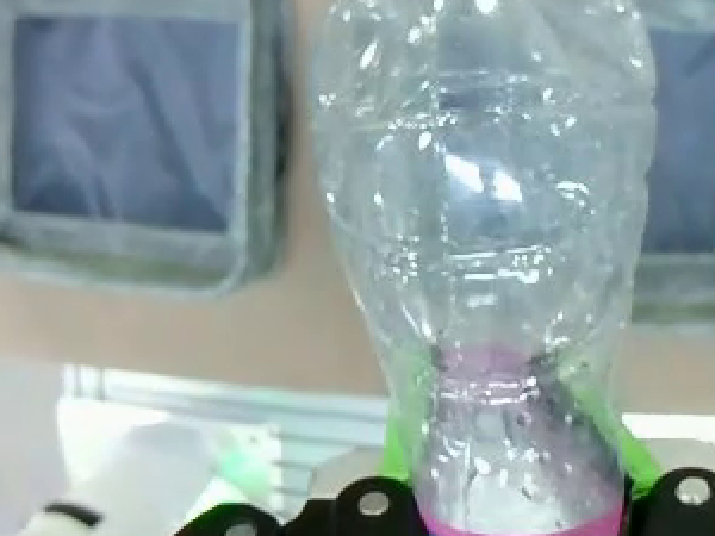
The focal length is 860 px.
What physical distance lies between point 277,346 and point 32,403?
1417 mm

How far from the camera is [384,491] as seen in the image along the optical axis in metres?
0.114

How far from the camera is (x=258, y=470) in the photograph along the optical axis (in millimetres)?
864

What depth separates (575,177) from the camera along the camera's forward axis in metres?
0.117

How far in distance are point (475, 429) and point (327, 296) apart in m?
0.541

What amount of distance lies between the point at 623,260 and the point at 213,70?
0.552m

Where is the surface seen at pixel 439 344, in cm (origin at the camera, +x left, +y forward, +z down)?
(-1.1, 12.1, 1.1)

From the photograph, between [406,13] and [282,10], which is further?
[282,10]

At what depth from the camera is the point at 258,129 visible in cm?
57.4

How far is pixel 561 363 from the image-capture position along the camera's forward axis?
0.389 feet

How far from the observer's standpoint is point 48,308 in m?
0.728

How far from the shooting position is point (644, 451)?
0.116 meters

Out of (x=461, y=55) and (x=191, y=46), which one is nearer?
(x=461, y=55)

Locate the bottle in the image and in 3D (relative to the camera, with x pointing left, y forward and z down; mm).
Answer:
(482, 253), at (-17, 118, -2)

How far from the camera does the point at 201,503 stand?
830 millimetres

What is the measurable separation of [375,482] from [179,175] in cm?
56.9

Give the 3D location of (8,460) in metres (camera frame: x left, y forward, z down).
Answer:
(0.845, 1.957, 0.472)

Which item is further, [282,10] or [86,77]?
[86,77]
